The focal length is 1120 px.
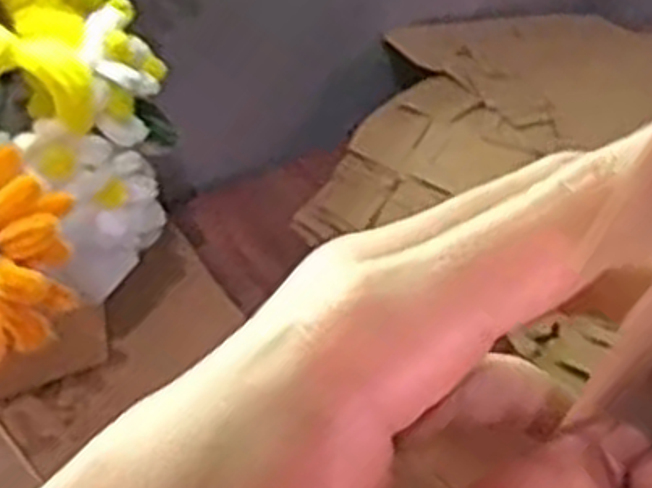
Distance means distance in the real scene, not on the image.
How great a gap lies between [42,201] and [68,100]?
43 millimetres

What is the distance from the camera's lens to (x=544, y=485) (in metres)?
0.175

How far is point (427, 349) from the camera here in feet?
0.555

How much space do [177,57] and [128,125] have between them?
222 millimetres

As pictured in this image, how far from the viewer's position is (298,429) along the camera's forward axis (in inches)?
6.81

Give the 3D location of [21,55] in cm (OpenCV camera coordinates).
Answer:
(-10.0, -6.2, 37.3)

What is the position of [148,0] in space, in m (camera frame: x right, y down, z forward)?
(-0.093, -0.127, 0.596)

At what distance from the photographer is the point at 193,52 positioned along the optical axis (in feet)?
2.113

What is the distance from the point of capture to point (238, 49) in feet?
2.198

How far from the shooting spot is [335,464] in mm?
171

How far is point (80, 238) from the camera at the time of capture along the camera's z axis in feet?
1.388

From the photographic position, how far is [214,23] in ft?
2.114

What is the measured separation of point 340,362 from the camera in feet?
0.559

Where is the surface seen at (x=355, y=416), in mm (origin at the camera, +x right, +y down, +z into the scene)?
(5, 26, 170)
